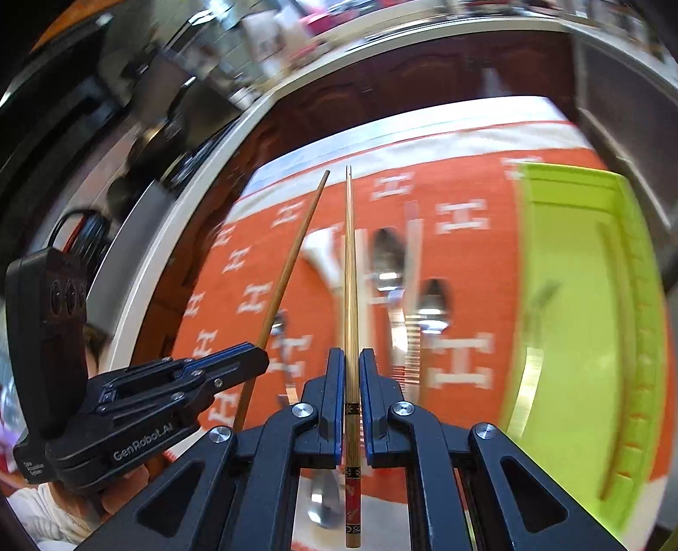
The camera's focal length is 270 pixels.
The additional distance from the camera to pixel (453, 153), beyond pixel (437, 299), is 98 mm.
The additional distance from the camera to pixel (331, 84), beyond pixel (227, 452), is 711 mm.
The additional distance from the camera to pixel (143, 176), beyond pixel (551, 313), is 512 mm.
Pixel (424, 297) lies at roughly 222 mm from the camera.
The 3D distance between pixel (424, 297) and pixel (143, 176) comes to 932 mm.
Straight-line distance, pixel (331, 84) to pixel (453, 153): 708 mm.
